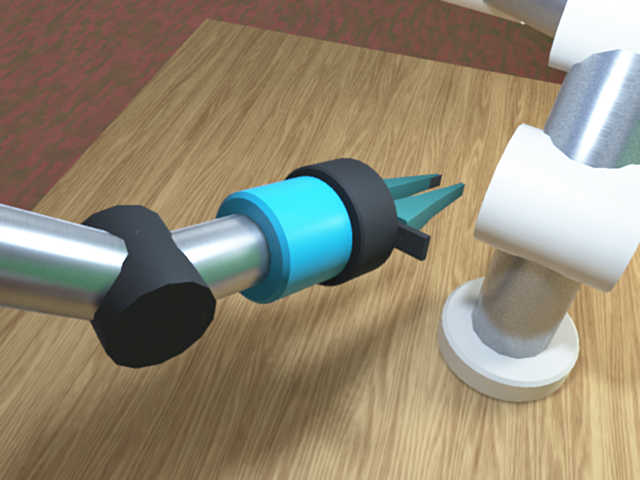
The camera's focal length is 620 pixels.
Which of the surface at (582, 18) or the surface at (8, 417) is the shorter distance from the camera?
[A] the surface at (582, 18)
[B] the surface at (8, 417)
A
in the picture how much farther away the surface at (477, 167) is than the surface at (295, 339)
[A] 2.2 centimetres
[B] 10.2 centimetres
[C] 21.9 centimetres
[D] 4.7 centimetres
C
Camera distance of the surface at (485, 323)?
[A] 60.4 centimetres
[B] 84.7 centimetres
A
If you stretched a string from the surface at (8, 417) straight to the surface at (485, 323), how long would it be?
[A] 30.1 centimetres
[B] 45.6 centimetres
B
